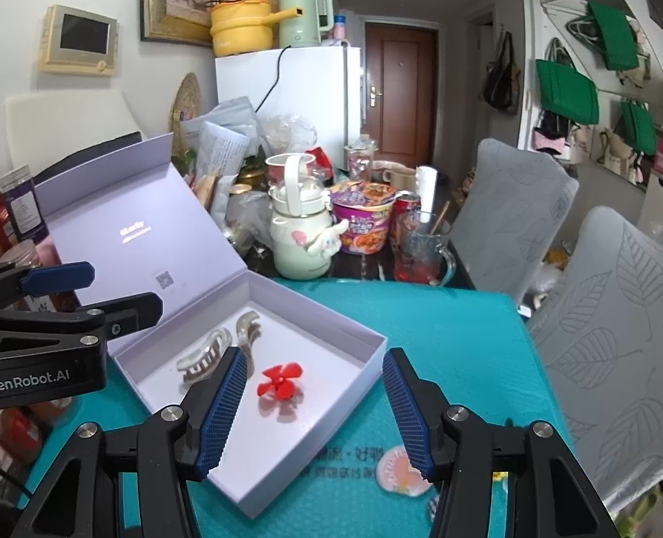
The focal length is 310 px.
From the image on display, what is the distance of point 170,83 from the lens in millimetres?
716

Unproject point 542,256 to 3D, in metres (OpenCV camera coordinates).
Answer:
(0.499, -0.032, 0.594)

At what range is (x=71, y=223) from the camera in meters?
0.292

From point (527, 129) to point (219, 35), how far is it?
67.09 inches

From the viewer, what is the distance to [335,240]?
0.469 m

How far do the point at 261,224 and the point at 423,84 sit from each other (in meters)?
3.782

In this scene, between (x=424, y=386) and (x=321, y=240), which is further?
(x=321, y=240)

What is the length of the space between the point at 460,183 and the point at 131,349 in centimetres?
335.9

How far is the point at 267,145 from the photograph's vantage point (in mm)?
663

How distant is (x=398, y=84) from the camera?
3249mm

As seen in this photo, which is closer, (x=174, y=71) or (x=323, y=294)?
(x=323, y=294)

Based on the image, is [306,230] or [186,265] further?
[306,230]

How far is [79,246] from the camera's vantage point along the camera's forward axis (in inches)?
11.39

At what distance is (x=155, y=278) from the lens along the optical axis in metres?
0.335

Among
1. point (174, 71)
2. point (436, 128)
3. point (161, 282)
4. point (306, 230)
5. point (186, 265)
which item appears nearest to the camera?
point (161, 282)

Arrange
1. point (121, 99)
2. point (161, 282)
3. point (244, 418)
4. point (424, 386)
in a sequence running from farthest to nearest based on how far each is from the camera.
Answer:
point (121, 99), point (161, 282), point (244, 418), point (424, 386)

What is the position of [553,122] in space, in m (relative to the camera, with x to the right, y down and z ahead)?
(1.350, -0.876, 1.310)

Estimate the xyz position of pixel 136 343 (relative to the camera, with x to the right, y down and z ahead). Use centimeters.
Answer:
(-22.4, 8.5, 29.1)

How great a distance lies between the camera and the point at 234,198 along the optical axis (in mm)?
481

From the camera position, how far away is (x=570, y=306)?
1.312ft

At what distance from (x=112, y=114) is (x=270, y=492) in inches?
30.15

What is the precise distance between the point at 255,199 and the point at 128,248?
20.4 cm

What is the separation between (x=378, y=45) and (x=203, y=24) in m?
3.102
